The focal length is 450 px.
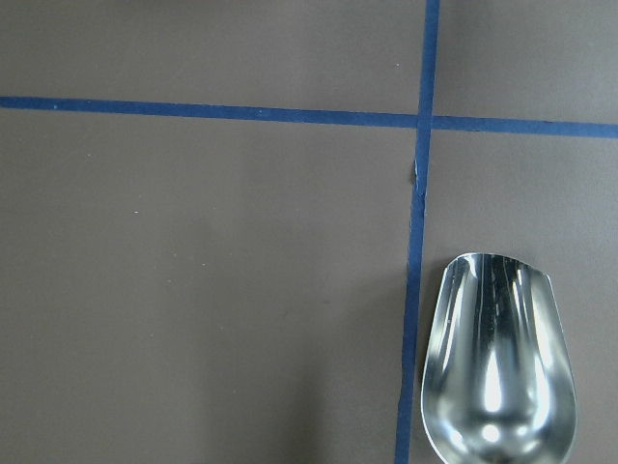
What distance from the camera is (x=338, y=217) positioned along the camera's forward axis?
334 mm

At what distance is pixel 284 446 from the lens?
1.094 ft

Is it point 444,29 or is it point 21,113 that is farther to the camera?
point 21,113

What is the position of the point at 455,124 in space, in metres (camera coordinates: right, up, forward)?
(0.107, 0.078, 0.329)

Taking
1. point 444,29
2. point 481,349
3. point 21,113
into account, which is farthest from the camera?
point 21,113

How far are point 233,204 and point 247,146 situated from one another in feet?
0.150

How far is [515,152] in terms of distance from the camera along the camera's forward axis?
32.5cm

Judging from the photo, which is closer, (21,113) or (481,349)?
(481,349)

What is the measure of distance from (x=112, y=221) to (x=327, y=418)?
0.222 m

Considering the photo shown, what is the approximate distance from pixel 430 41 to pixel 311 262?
0.187 metres

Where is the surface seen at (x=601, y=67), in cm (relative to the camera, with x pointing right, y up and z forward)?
(21.1, 11.8, 32.2)

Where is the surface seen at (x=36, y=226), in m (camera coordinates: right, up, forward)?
(-0.217, 0.003, 0.353)

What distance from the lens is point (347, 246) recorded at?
1.093 ft

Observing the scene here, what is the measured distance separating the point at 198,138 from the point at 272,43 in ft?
0.304

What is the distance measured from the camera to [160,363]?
34.2cm

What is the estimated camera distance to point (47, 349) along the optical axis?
0.349 m

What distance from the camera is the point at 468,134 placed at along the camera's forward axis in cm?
32.8

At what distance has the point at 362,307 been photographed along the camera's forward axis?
33.1 cm

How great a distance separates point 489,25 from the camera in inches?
12.96

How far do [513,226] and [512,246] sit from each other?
0.014m

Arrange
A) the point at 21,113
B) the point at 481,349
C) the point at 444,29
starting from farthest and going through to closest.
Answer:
the point at 21,113
the point at 444,29
the point at 481,349

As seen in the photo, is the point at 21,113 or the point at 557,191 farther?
the point at 21,113

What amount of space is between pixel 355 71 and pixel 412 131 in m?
0.063
